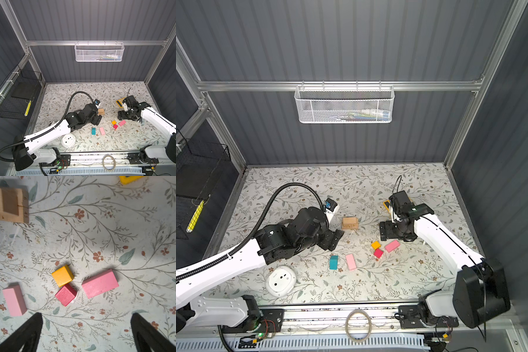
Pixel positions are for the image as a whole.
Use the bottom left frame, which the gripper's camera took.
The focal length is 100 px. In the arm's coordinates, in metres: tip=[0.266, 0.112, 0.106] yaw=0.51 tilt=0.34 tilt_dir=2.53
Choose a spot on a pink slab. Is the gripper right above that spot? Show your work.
Pink slab: at (100, 283)
Spot straight below the gripper: (93, 284)
Error right in the picture ≈ 0.013 m
Error up in the picture ≈ 0.002 m
Picture right, in the arm's axes = (cos(yaw), sin(yaw)) = (cos(0.51), sin(0.51)) = (0.873, 0.488)
Picture up, in the arm's axes = (-sin(yaw), cos(yaw)) = (-0.488, 0.873)
Move = error right × picture right + error up × picture up = 0.013 × (0.873, 0.488) + 0.002 × (-0.488, 0.873) = (0.010, 0.008) m
Target = tip + move = (0.266, 0.112) + (0.010, 0.008) = (0.276, 0.120) m
Distance to move = √(0.010² + 0.008²) = 0.013 m
Lined up (within 0.02 m)? 0.013 < 0.02, so yes
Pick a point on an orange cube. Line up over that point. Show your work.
Orange cube: at (62, 275)
Spot straight below the gripper: (93, 284)
Error right in the picture ≈ -0.055 m
Error up in the picture ≈ 0.012 m
Picture right, in the arm's axes = (cos(yaw), sin(yaw)) = (cos(0.51), sin(0.51)) = (0.873, 0.488)
Picture up, in the arm's axes = (-sin(yaw), cos(yaw)) = (-0.488, 0.873)
Move = error right × picture right + error up × picture up = -0.055 × (0.873, 0.488) + 0.012 × (-0.488, 0.873) = (-0.054, -0.016) m
Target = tip + move = (0.266, 0.112) + (-0.054, -0.016) = (0.212, 0.096) m
Distance to move = √((-0.054)² + (-0.016)²) = 0.056 m
Lined up before moving (within 0.02 m)? 0.056 ≥ 0.02, so no
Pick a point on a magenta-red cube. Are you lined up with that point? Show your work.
Magenta-red cube: at (66, 295)
Spot straight below the gripper: (93, 284)
Error right in the picture ≈ -0.051 m
Error up in the picture ≈ -0.023 m
Picture right, in the arm's axes = (cos(yaw), sin(yaw)) = (cos(0.51), sin(0.51)) = (0.873, 0.488)
Picture up, in the arm's axes = (-sin(yaw), cos(yaw)) = (-0.488, 0.873)
Move = error right × picture right + error up × picture up = -0.051 × (0.873, 0.488) + (-0.023) × (-0.488, 0.873) = (-0.033, -0.045) m
Target = tip + move = (0.266, 0.112) + (-0.033, -0.045) = (0.233, 0.067) m
Distance to move = √((-0.033)² + (-0.045)²) = 0.056 m
Lined up (within 0.02 m)? 0.056 ≥ 0.02, so no
